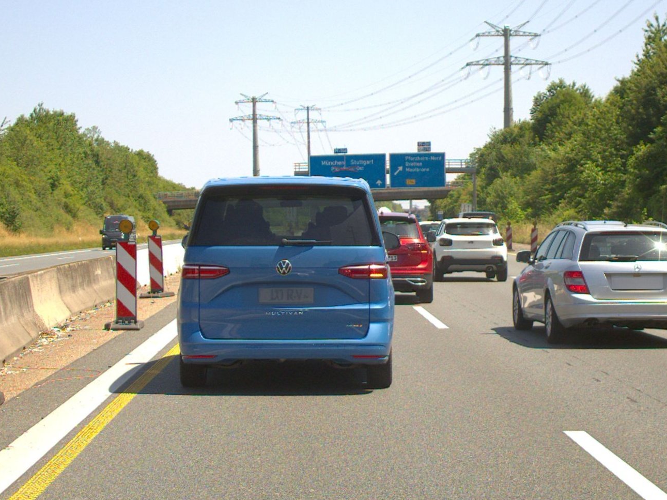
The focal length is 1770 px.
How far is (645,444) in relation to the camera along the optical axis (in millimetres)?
11801

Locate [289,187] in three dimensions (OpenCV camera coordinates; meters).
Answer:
(-0.37, -0.52, 14.80)

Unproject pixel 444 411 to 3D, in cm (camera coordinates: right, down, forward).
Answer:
(87, 126, 1394)

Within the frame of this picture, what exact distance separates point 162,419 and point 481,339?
9320mm

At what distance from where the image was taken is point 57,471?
34.6 feet

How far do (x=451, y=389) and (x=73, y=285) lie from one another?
40.8 feet

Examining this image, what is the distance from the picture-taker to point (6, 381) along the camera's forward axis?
16.3m

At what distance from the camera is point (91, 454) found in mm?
11451

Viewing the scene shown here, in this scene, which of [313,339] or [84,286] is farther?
[84,286]

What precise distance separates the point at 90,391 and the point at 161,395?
81 cm

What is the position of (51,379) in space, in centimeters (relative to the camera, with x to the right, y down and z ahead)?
(-265, 121, 1662)

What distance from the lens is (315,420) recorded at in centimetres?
1323

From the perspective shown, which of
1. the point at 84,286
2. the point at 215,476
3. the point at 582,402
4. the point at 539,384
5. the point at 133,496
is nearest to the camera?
the point at 133,496

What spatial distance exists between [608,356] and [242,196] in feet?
19.2

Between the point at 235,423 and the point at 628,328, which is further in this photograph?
the point at 628,328

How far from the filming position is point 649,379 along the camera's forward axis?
16.4 metres

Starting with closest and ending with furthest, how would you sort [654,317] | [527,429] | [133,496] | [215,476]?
[133,496], [215,476], [527,429], [654,317]

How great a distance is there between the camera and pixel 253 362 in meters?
14.8

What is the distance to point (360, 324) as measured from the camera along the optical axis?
1485 centimetres

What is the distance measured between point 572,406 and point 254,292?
2.80 m

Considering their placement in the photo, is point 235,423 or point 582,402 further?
point 582,402

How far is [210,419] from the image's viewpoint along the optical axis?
43.8ft

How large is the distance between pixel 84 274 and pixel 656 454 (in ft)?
59.4
